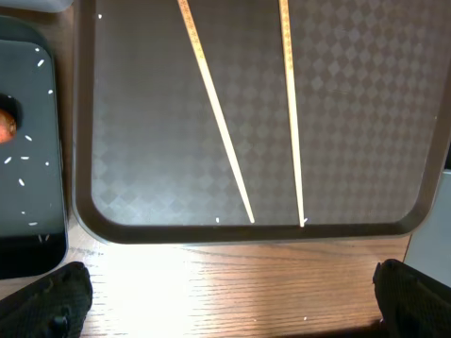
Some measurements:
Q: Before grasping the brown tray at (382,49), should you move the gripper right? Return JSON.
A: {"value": true}
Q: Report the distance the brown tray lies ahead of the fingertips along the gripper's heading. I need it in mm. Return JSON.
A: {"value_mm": 281}
